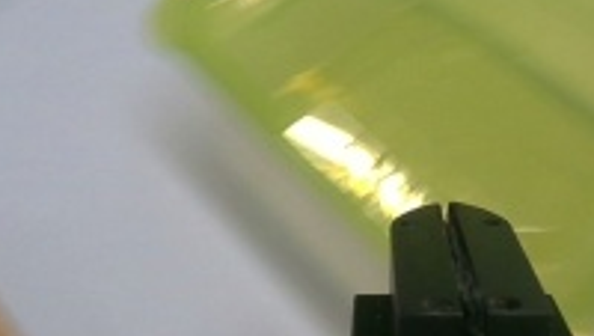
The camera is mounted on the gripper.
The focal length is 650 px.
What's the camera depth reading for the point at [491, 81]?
226mm
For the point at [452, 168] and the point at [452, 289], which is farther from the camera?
The point at [452, 168]
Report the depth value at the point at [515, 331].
74mm
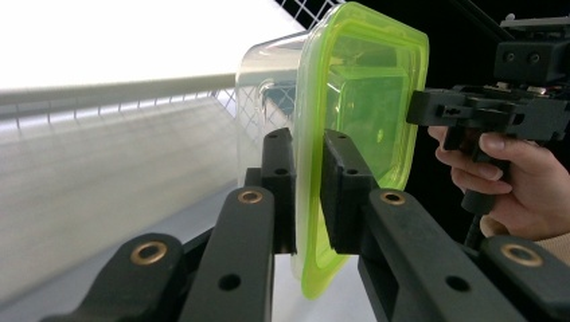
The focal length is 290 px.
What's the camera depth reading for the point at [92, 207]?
278mm
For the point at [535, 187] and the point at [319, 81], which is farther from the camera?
The point at [535, 187]
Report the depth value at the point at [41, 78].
341mm
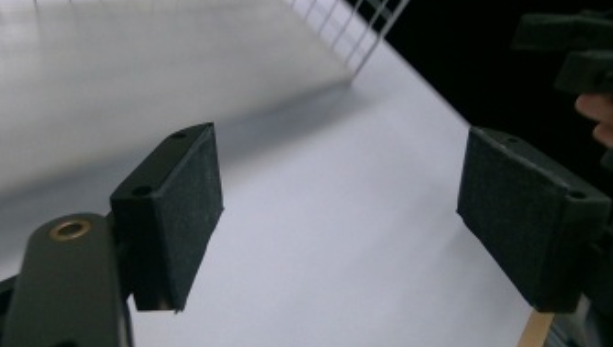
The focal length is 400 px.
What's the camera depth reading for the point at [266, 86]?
372mm
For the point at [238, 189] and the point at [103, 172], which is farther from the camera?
The point at [238, 189]
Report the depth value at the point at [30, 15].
291mm
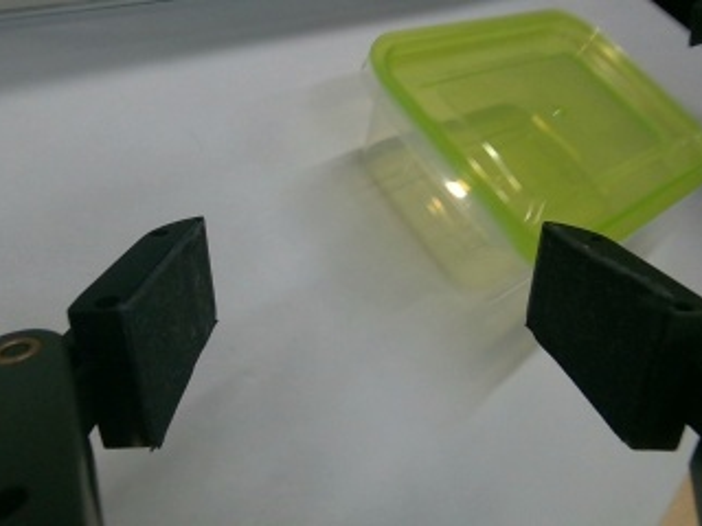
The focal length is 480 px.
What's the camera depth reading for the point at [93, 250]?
152mm
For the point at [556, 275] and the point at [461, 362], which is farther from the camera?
The point at [461, 362]
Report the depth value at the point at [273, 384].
150mm
